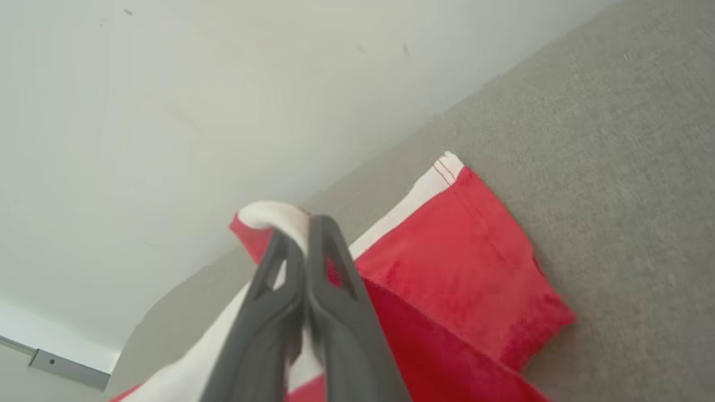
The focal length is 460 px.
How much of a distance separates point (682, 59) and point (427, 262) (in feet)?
0.553

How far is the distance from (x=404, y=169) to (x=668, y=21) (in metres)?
0.185

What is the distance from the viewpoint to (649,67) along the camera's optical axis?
256 millimetres

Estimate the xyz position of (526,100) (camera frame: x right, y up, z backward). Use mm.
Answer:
(111, 66, -314)

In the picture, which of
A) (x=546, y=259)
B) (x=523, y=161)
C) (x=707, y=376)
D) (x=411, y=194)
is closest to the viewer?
(x=707, y=376)

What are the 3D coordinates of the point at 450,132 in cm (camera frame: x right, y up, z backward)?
(6.9, 5.1, -35.3)

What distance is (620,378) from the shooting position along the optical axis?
6.76 inches

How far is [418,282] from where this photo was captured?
0.277 m

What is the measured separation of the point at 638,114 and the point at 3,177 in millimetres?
814

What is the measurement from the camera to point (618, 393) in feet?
0.555

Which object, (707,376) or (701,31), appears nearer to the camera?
(707,376)

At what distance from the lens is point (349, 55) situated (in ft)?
1.692

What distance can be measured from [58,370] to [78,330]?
22.3 centimetres

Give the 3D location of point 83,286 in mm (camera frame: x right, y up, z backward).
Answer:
(-536, -167, -847)

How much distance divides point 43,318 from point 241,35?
0.842 meters

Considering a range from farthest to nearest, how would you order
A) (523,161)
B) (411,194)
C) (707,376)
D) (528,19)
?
(528,19)
(411,194)
(523,161)
(707,376)

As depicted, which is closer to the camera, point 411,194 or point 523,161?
point 523,161

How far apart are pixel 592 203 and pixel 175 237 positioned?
0.658 meters

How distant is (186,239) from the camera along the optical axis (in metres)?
0.735

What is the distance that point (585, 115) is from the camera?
266mm

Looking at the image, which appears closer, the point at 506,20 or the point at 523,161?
the point at 523,161

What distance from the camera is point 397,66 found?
0.520m

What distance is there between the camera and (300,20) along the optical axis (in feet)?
1.615
